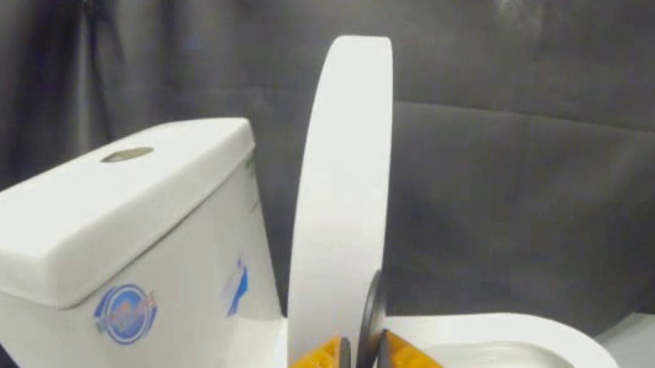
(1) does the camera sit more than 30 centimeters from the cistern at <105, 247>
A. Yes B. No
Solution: B
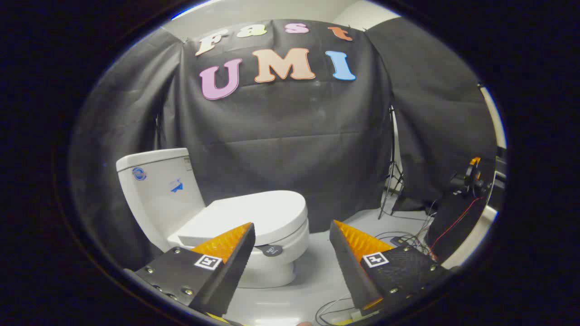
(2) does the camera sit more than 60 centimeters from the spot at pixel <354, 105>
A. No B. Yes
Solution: B
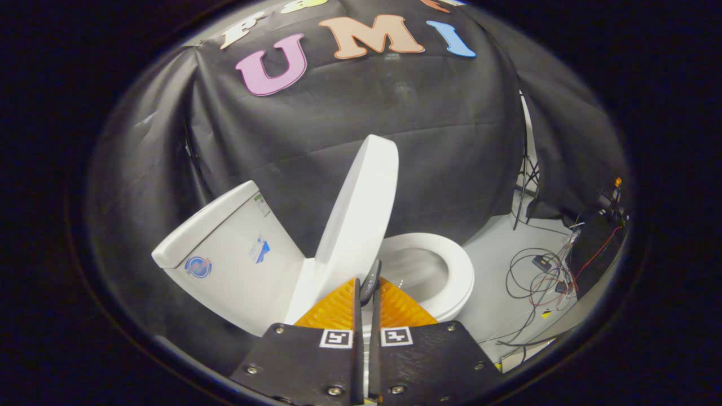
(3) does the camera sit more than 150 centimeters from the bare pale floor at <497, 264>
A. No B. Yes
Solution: A
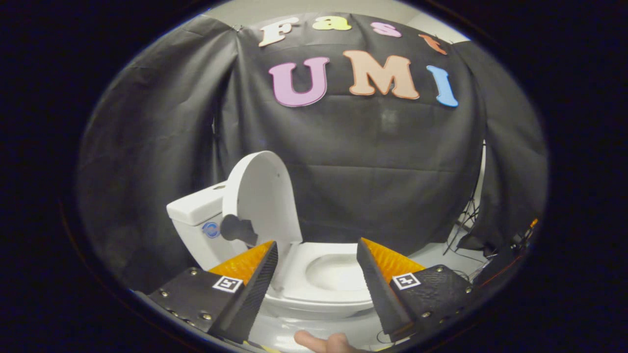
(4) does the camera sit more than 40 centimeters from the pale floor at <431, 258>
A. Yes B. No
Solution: A
